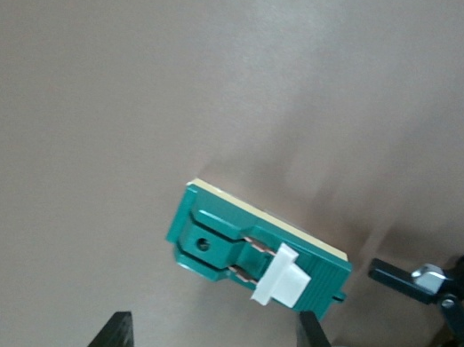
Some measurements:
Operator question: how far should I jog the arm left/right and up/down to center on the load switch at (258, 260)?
right 2.5cm and up 1.7cm

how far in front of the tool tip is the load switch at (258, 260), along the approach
5.5cm

